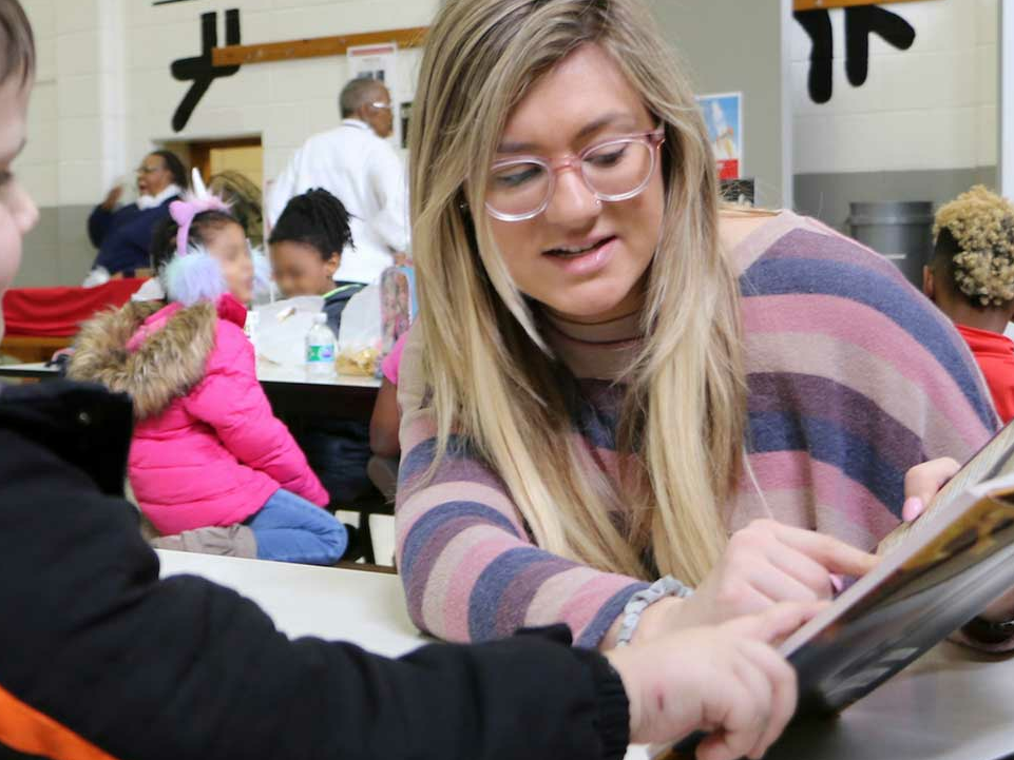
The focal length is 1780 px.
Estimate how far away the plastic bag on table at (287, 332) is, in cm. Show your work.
Edge pixels: (248, 325), (325, 325)
Physical size ~ 21.6 cm
Size in the image = 325 - 248 = 77 px
Depth = focal length * physical size / size in the image = 1780 * 21.6 / 77 = 499.3 cm
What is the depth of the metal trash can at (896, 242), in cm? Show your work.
Edge pixels: (846, 226), (932, 226)
Physical size ~ 29.4 cm
Size in the image = 932 - 846 = 86 px
Depth = focal length * physical size / size in the image = 1780 * 29.4 / 86 = 608.5 cm
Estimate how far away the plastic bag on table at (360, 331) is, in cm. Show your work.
Edge pixels: (370, 284), (362, 378)
Physical size ~ 24.9 cm
Size in the image = sqrt((370 - 362)**2 + (378 - 284)**2) = 94 px
Depth = focal length * physical size / size in the image = 1780 * 24.9 / 94 = 471.5 cm
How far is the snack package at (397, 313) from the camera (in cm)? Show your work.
Edge pixels: (396, 264), (396, 348)
Physical size ~ 20.7 cm
Size in the image = 348 - 264 = 84 px
Depth = focal length * physical size / size in the image = 1780 * 20.7 / 84 = 438.6 cm
